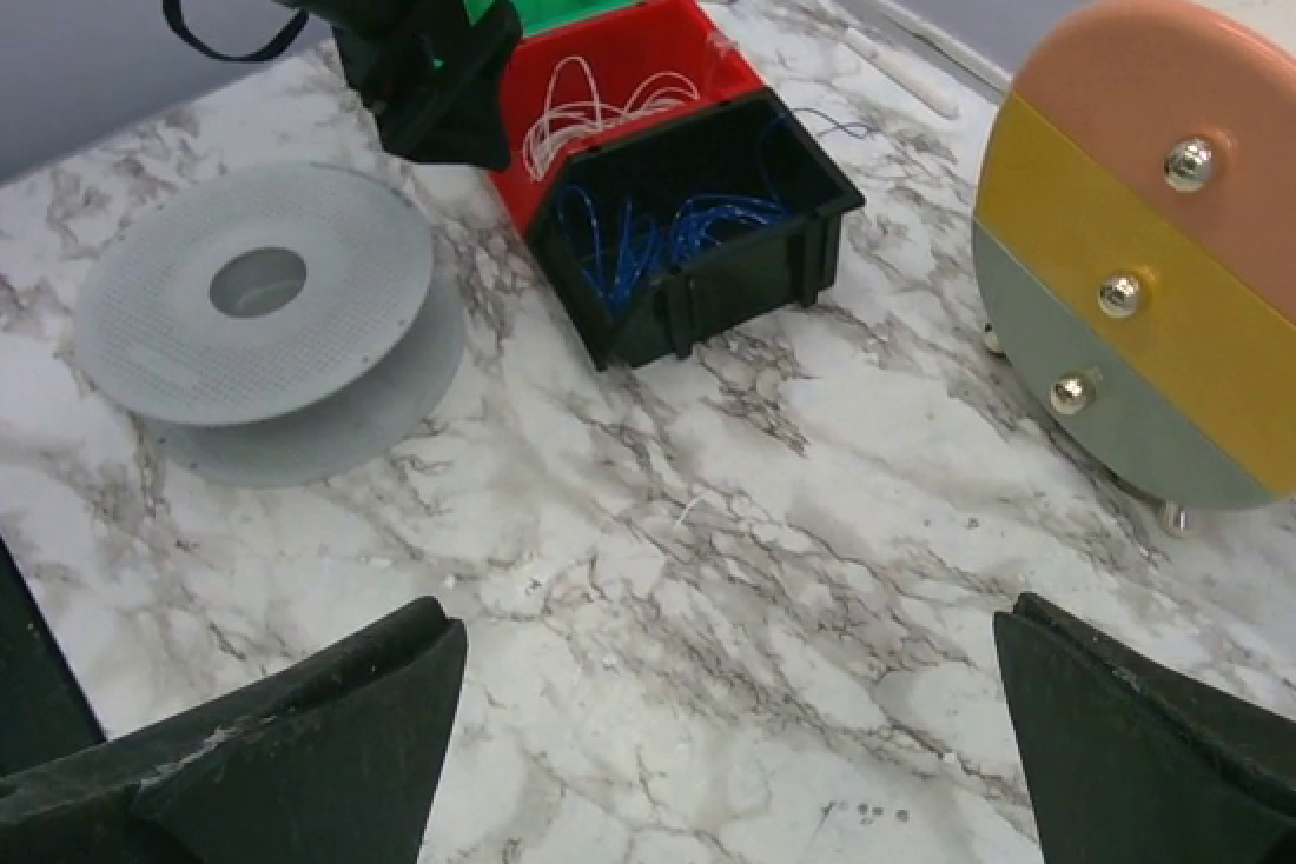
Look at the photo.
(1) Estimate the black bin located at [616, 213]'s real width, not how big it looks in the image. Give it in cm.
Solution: 18.8 centimetres
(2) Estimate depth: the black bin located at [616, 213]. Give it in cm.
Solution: 59.3 centimetres
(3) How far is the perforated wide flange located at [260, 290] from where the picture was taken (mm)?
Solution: 539 millimetres
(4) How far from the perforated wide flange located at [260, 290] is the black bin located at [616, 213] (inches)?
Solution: 8.6 inches
